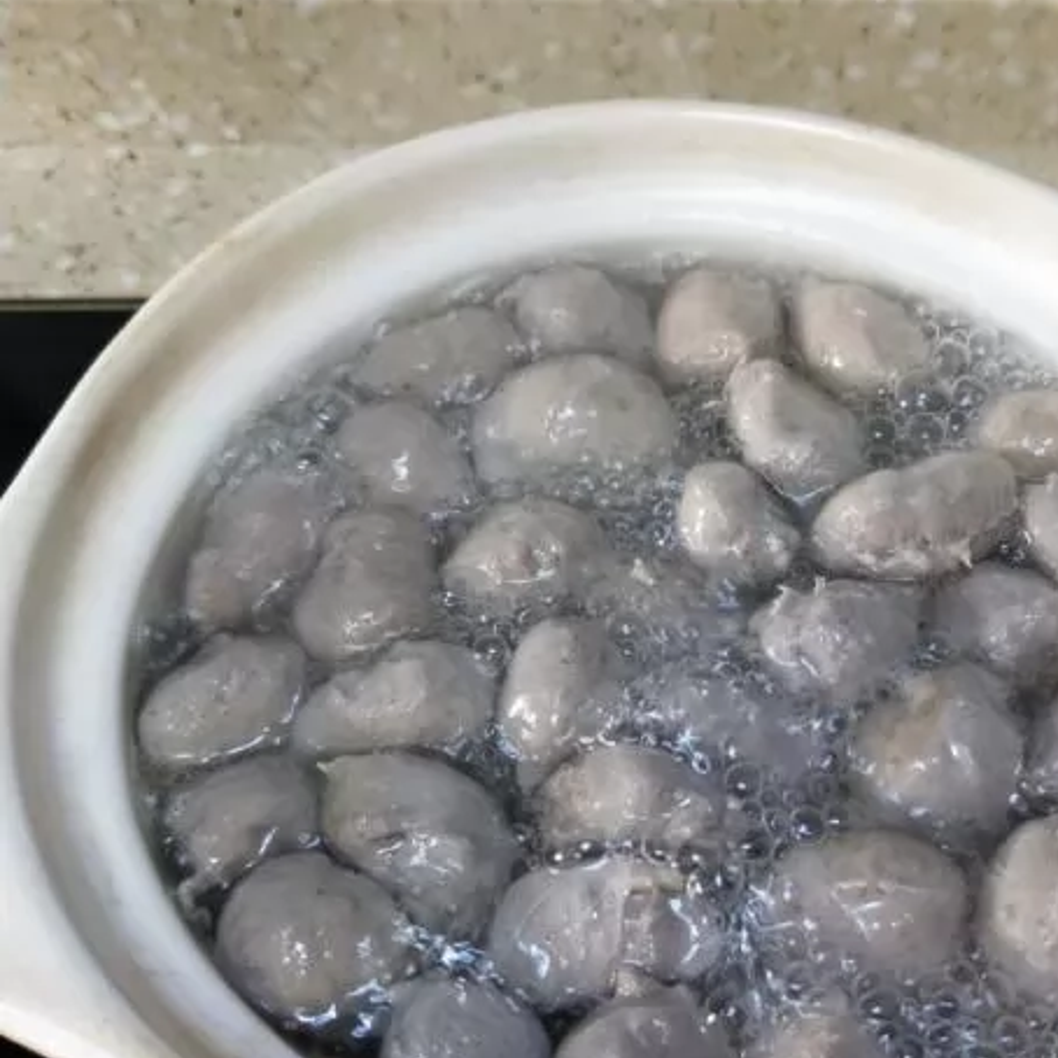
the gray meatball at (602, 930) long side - 4 centimeters
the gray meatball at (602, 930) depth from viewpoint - 48 centimeters
